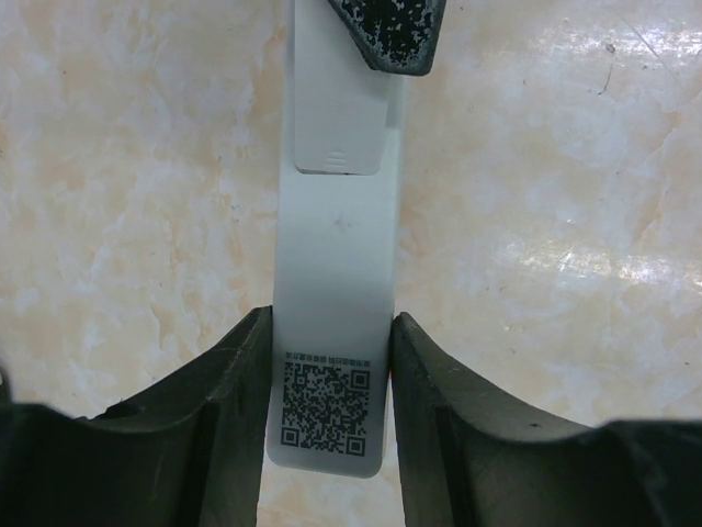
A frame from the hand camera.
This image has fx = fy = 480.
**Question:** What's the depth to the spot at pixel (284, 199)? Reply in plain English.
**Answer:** It's 136mm away.

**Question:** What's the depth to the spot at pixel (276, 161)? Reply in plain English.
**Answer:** It's 252mm away.

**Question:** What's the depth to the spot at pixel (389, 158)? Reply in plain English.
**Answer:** It's 131mm away.

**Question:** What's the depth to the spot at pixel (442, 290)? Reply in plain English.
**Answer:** It's 238mm away.

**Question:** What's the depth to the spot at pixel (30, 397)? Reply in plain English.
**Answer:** It's 315mm away.

